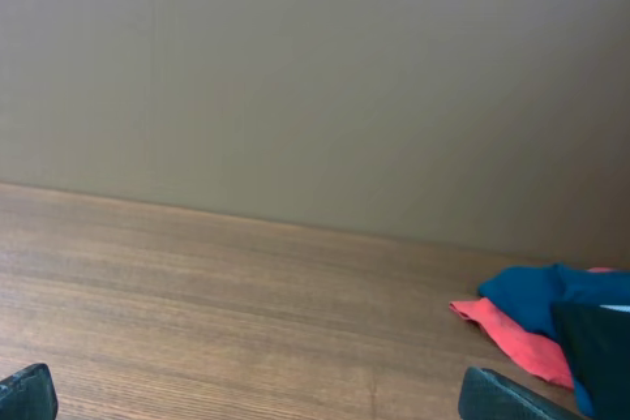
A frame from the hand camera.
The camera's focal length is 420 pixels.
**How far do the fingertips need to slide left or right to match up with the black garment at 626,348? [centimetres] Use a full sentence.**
To line the gripper up with the black garment at 626,348, it needs to move 30.7 cm to the right.

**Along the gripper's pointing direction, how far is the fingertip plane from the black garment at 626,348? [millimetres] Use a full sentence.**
The remaining forward travel before the fingers are even with the black garment at 626,348 is 216 mm.

